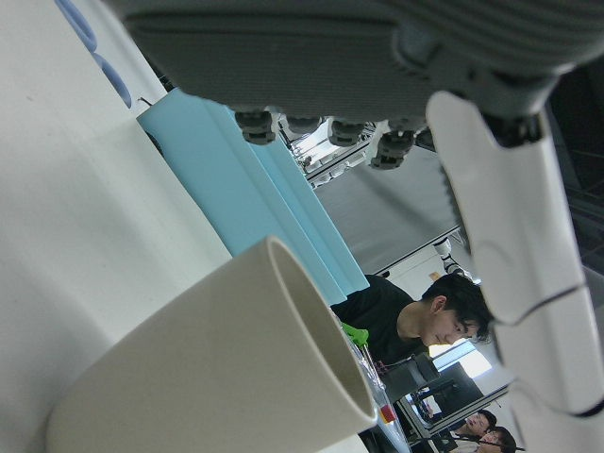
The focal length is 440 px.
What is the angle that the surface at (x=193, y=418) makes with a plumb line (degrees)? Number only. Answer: 5
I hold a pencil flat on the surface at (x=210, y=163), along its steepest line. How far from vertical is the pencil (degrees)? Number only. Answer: 3
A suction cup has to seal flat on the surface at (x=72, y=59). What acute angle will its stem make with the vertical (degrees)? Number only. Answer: 0
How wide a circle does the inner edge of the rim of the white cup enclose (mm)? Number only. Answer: 70
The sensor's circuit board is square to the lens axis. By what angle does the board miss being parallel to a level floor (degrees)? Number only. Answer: 85
